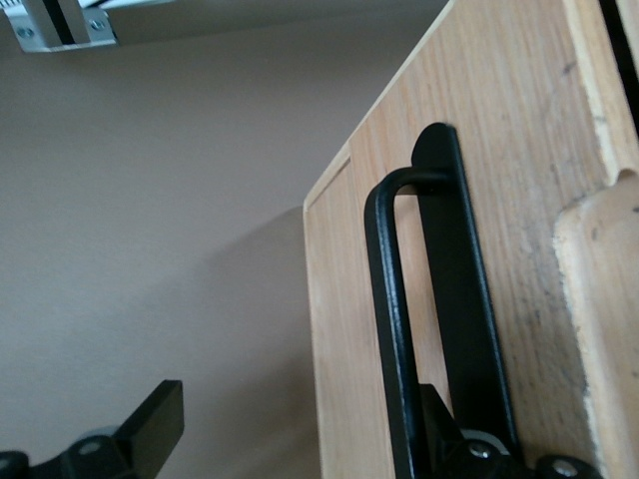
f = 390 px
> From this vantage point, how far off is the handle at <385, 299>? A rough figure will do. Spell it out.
thirteen centimetres
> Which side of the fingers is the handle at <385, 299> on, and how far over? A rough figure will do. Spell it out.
right: three centimetres
